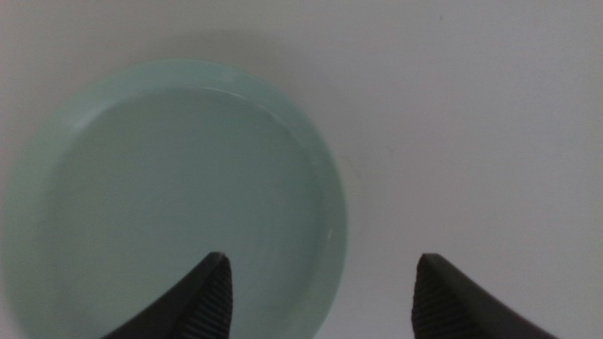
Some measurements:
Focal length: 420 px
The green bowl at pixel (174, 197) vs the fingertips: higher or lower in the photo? higher
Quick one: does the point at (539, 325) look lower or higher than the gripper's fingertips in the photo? lower
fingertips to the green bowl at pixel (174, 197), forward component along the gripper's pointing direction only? 12.6 centimetres
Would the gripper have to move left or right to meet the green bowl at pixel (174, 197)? left
